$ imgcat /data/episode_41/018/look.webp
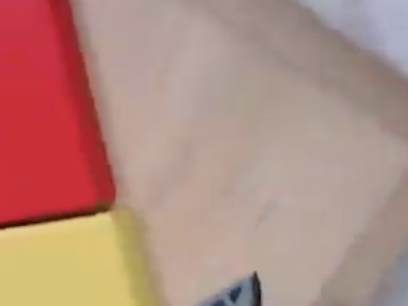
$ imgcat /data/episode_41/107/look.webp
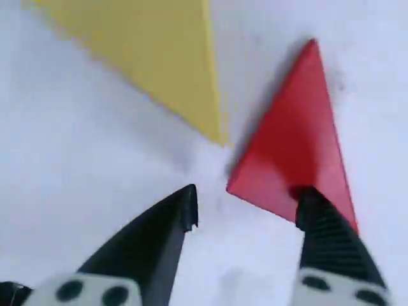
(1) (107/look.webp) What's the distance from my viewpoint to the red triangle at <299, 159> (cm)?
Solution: 13.7 cm
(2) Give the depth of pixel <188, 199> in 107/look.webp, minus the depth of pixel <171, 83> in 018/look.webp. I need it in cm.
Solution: -2.5 cm
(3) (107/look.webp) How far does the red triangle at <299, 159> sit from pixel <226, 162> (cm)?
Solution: 3.5 cm
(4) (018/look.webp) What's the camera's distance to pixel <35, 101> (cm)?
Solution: 15.6 cm
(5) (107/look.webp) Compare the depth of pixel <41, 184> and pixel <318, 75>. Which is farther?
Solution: pixel <41, 184>
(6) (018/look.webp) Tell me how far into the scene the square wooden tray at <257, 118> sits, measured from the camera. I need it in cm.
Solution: 13.7 cm
